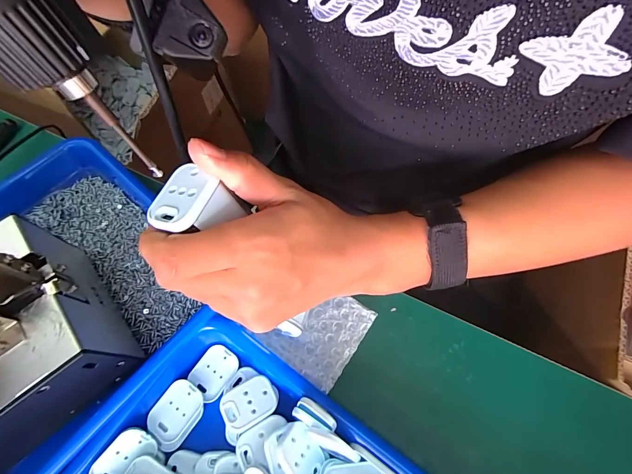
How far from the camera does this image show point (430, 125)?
0.714ft

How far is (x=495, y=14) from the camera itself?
136 millimetres

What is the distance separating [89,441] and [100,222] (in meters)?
0.185

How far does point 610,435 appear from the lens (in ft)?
0.839

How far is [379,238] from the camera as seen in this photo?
20.9 centimetres

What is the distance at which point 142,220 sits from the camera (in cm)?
32.0

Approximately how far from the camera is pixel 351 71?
0.213 m

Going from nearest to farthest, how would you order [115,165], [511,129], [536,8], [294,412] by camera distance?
[536,8] < [511,129] < [294,412] < [115,165]

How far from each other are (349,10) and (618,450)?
14.05 inches

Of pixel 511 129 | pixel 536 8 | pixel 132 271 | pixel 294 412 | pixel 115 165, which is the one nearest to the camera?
pixel 536 8

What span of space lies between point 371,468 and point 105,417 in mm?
184

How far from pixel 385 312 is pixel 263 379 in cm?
11.5

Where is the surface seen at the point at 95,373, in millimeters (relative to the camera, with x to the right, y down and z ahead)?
(-145, 90, 219)

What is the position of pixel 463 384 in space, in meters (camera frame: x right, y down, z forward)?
(0.116, 0.117, 0.263)

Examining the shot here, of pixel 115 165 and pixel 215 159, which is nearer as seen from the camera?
pixel 215 159

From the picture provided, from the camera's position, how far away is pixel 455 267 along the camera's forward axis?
211 mm

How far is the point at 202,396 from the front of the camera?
0.253 m

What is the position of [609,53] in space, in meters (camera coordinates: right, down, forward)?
(0.120, -0.075, 0.136)

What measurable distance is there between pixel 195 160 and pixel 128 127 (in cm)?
81.5

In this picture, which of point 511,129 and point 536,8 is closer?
point 536,8

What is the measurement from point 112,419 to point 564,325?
39.8cm

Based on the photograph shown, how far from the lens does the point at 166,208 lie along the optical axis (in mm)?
168
